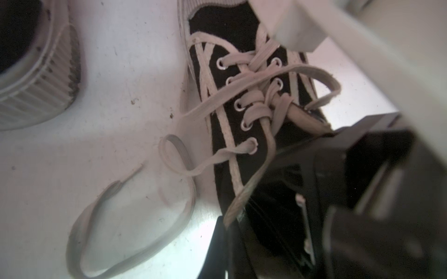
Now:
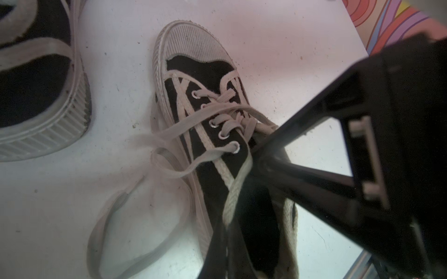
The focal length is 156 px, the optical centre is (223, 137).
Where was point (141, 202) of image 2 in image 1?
[136, 193]
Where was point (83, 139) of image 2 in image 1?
[71, 112]
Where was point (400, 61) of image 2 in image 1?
moved
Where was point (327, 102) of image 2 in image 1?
moved
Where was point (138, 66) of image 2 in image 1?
[143, 26]
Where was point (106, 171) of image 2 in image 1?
[97, 153]
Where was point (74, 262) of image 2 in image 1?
[57, 251]
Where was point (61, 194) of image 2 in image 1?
[42, 174]
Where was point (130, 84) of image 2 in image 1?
[132, 49]
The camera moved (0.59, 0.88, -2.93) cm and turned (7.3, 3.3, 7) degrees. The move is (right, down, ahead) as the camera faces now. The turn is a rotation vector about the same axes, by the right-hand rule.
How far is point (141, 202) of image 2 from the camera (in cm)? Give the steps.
Same point in image 1: (136, 193)
Lens distortion: small
With the camera's turn undone = (136, 193) rotated by (-7.3, -3.3, -7) degrees = (127, 231)
Disparity in y = 231 − 202 = 29 px
Pixels from centre = 231 − 137 = 94 px
Depth = (focal length × move down − pixels from centre × move ahead) / disparity = (156 × 0.88 − 94 × (-2.93)) / 29 = (137.28 − (-275.42)) / 29 = 412.7 / 29 = 14.2 cm
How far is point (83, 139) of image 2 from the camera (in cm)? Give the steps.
Same point in image 1: (71, 112)
Lens distortion: small
With the camera's turn undone = (71, 112) rotated by (-7.3, -3.3, -7) degrees = (52, 151)
Disparity in x = 52 − 83 = -31 px
Pixels from centre = 52 − 223 = -171 px
Depth = (focal length × move right − pixels from centre × move ahead) / disparity = (156 × 0.59 − (-171) × (-2.93)) / (-31) = (92.04 − 501.03) / (-31) = -408.99 / (-31) = 13.2 cm
